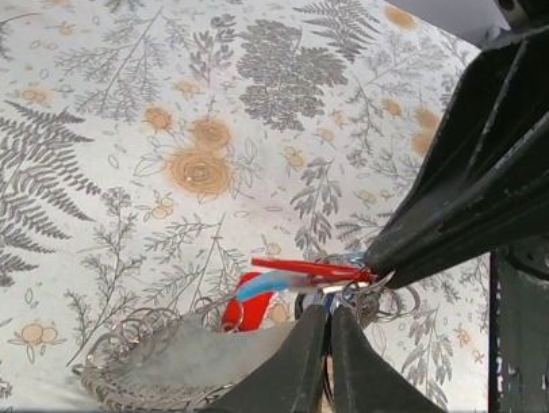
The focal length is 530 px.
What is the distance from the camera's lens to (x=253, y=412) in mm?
76

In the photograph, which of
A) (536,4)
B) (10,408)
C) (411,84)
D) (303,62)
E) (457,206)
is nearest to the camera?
(457,206)

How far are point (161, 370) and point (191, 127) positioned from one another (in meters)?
0.201

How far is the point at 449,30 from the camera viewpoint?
704 millimetres

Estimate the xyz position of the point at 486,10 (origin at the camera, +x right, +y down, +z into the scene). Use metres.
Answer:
(0.278, -0.257, 0.680)

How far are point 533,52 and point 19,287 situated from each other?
0.887 ft

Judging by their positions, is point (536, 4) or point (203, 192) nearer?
point (536, 4)

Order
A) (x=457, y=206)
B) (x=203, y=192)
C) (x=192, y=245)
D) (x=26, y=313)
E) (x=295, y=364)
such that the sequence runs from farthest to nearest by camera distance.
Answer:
(x=203, y=192) > (x=192, y=245) > (x=26, y=313) > (x=457, y=206) > (x=295, y=364)

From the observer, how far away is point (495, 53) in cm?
16.0

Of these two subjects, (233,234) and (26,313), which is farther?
(233,234)

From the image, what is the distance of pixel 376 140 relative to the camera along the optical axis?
1.511 ft

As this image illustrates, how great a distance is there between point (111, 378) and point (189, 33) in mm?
314

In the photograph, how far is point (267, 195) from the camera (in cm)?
38.4

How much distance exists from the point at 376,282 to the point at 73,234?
22.4 centimetres

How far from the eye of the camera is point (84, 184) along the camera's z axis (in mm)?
347

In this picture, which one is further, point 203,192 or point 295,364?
point 203,192

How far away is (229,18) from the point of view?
511mm

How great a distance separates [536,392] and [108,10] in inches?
17.60

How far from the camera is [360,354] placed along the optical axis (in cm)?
10.2

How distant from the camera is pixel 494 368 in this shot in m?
0.344

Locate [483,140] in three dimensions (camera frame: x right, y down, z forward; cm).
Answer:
(5.8, -1.9, 14.3)

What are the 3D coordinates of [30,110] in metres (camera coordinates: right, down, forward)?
(-0.160, -0.062, 0.374)

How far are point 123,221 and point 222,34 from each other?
0.752 feet
